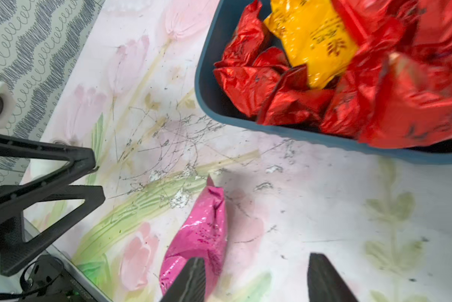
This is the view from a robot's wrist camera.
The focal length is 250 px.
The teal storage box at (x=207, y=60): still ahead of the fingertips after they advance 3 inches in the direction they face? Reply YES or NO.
YES

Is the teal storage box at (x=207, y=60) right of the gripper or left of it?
left

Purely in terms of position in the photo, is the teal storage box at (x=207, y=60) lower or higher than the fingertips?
higher

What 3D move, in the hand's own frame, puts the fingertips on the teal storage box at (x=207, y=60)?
left: 1.9 inches, then up: 1.1 inches, then forward: 7.6 inches

